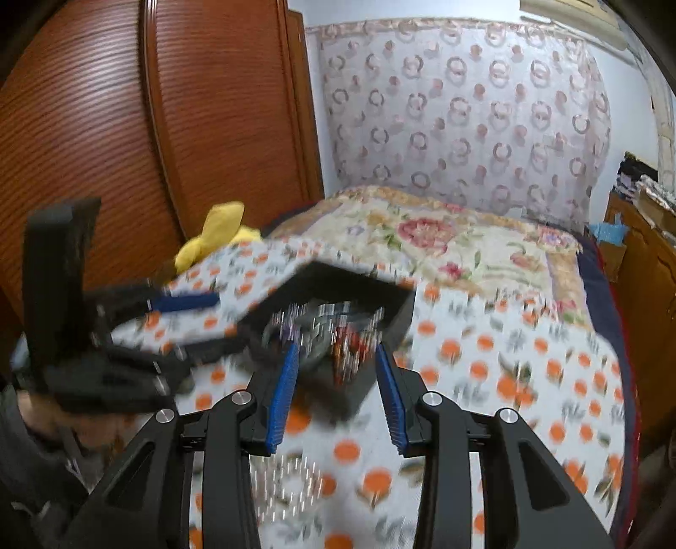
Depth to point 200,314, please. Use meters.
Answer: It's roughly 0.332 meters from the lens.
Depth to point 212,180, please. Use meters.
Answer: It's roughly 0.838 meters from the lens.
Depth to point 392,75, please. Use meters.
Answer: It's roughly 1.460 meters from the lens.
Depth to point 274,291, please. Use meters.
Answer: It's roughly 0.267 meters from the lens.
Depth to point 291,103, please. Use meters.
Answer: It's roughly 1.036 meters from the lens.
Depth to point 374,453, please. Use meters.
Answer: It's roughly 0.176 meters from the lens.
